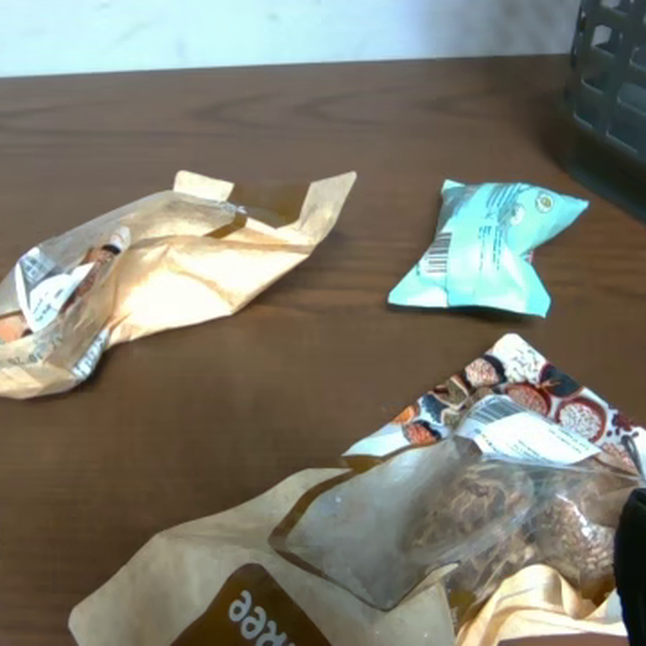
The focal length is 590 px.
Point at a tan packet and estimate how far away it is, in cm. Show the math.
Location: (158, 268)
Edge pixels: (88, 223), (146, 334)
Size in the image = √((146 - 88)² + (334 - 223)²) = 125 px
True size ≈ 6.4 cm
Distance = focal length · true size / size in the image = 590 · 6.4 / 125 = 30.2 cm
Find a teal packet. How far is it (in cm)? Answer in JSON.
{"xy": [501, 218], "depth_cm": 30.3}
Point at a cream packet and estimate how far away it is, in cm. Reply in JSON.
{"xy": [241, 576], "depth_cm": 19.0}
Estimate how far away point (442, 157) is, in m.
0.434
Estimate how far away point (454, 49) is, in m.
0.566
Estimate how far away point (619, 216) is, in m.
0.376
